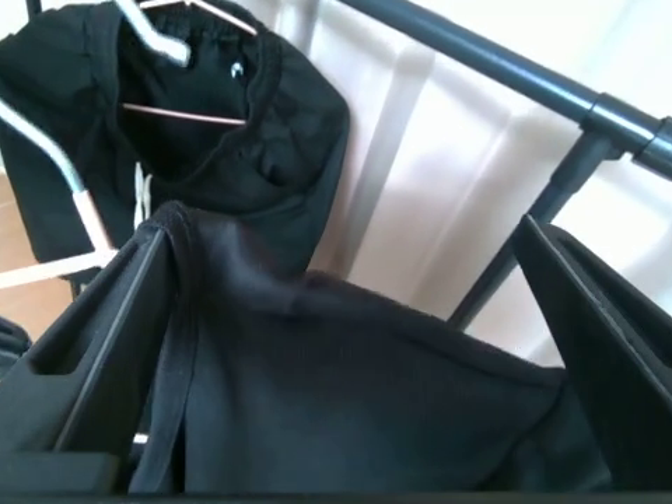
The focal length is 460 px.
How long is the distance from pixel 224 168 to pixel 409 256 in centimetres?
28.8

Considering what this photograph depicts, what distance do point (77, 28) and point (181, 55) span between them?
0.364ft

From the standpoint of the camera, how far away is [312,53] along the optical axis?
560 mm

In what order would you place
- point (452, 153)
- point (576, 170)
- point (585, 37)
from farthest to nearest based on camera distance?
1. point (452, 153)
2. point (585, 37)
3. point (576, 170)

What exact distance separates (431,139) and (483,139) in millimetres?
59

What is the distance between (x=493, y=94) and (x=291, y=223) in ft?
0.925

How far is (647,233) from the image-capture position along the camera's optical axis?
1.617 ft

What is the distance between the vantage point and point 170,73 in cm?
54.9

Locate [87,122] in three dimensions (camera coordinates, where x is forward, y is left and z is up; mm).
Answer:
(517, 295, 153)

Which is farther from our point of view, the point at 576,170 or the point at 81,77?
the point at 81,77

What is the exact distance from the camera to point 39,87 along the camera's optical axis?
0.503m

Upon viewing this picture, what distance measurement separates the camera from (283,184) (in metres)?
0.576

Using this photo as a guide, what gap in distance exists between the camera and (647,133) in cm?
28.6

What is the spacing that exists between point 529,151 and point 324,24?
0.912 ft

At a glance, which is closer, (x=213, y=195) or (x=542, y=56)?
(x=542, y=56)

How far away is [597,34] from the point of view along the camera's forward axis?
42.7cm

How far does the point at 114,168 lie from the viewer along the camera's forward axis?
1.820 ft

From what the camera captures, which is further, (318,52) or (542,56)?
(318,52)

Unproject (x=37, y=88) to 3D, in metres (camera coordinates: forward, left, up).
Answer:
(0.505, 0.349, 0.190)

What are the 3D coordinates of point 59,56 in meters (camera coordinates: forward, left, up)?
(0.483, 0.308, 0.218)

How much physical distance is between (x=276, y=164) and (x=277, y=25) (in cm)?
17.1

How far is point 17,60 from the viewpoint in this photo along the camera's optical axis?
495 millimetres

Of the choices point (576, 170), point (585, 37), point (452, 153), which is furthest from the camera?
point (452, 153)
